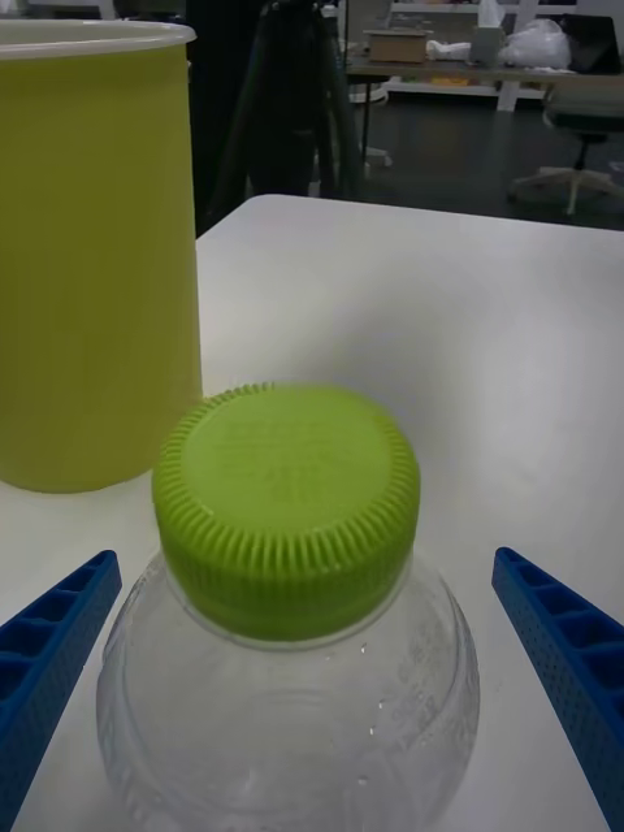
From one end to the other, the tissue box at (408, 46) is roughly 24.7 cm.
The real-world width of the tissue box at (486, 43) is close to 13.0 cm.
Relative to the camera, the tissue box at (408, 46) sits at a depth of 224.7 cm.
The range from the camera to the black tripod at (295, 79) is 114.6 cm.
